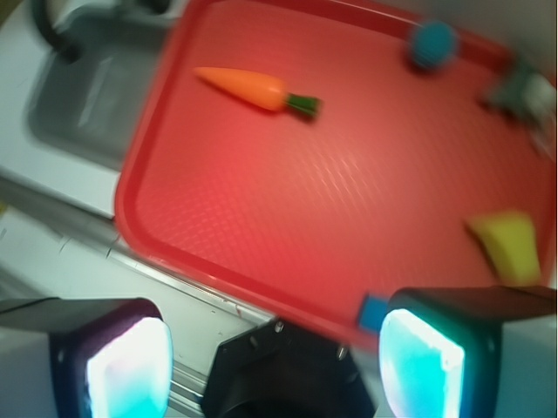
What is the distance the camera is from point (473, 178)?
28.3cm

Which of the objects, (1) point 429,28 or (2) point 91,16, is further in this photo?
(2) point 91,16

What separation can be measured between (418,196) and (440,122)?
82 millimetres

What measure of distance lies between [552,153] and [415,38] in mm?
188

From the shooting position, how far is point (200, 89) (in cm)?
31.0

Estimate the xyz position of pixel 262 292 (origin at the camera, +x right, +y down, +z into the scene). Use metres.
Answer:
(-0.002, 0.079, 0.286)

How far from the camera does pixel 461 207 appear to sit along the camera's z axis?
283 mm

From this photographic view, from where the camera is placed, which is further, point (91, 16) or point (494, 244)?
point (91, 16)

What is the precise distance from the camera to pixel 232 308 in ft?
0.996

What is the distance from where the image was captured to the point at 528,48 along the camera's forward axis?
9.96 inches

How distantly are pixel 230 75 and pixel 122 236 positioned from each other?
0.203 meters

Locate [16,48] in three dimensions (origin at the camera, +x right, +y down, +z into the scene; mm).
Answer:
(-348, -230, 354)

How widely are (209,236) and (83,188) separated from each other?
0.166 m

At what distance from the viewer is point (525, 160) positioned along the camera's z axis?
279mm

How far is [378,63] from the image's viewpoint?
29.6 centimetres

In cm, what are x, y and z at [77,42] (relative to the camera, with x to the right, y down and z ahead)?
(-24.1, -22.0, 34.3)

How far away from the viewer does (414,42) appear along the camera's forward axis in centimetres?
27.8

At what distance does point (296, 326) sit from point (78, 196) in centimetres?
28.7

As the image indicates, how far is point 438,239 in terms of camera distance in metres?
0.283

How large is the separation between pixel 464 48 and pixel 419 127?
3.88 inches
